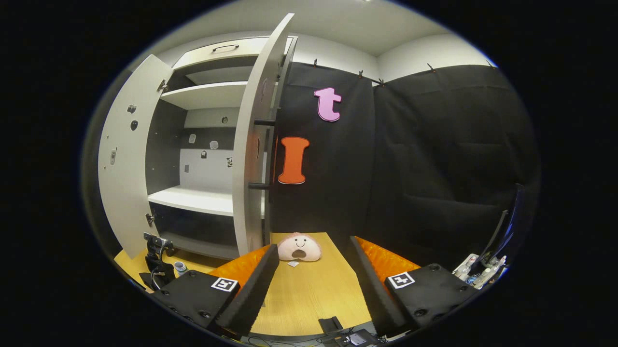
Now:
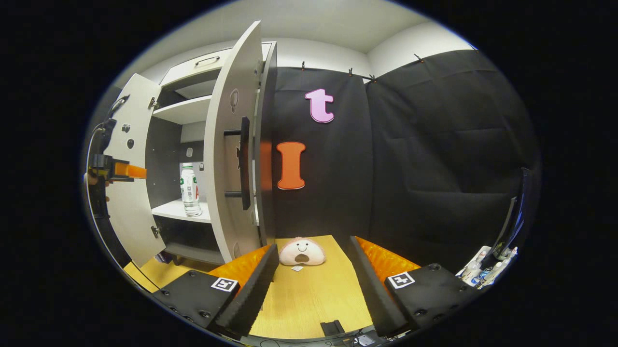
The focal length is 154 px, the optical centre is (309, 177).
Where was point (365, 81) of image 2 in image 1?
[373, 84]
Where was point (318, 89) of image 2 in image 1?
[328, 88]
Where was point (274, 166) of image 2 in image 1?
[278, 159]
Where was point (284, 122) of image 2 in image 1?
[291, 117]
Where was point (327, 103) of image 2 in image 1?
[335, 102]
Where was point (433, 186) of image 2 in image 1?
[429, 192]
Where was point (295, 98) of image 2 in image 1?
[304, 94]
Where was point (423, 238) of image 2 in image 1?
[415, 241]
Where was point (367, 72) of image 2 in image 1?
[376, 76]
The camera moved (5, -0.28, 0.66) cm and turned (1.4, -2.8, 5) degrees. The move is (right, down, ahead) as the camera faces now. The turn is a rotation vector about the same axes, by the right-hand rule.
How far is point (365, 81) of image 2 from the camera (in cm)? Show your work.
In image 1: (373, 84)
Lens distortion: too large to triangulate
Estimated depth ~ 99.1 cm
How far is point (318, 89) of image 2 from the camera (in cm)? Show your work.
In image 1: (328, 88)
Lens distortion: too large to triangulate
Estimated depth ~ 90.4 cm
